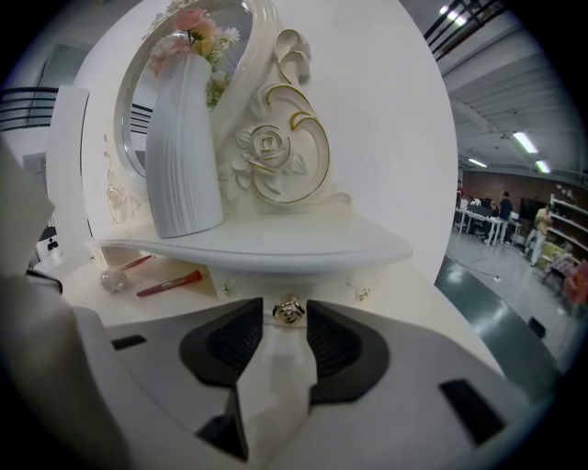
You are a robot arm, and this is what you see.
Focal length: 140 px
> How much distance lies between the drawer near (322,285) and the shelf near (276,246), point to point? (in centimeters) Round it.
5
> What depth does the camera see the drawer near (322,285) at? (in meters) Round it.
0.10
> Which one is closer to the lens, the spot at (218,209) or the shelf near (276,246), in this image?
shelf near (276,246)
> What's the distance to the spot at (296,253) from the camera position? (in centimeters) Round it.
9
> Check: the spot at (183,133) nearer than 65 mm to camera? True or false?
false
